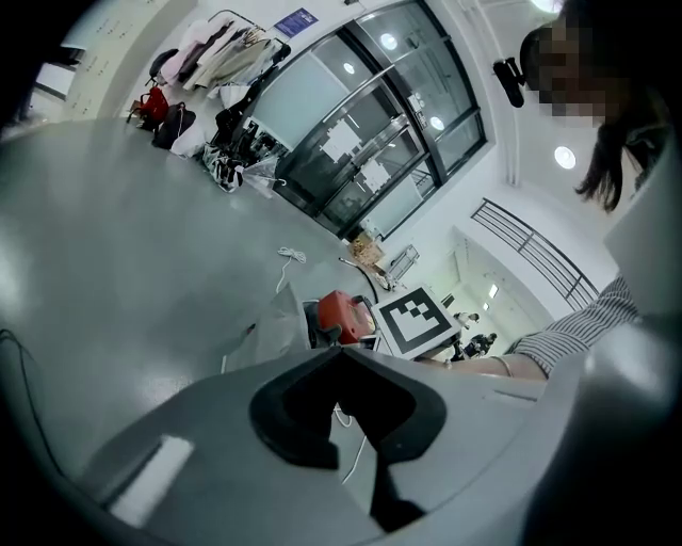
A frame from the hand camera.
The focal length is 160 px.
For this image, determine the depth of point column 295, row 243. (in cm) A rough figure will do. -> approx. 153 cm
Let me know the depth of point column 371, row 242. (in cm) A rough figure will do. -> approx. 302 cm
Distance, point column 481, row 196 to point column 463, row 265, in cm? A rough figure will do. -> approx. 293 cm
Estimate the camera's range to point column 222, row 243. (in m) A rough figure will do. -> approx. 0.80 m
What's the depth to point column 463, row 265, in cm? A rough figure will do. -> approx. 540 cm
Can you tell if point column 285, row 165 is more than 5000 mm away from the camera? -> nope
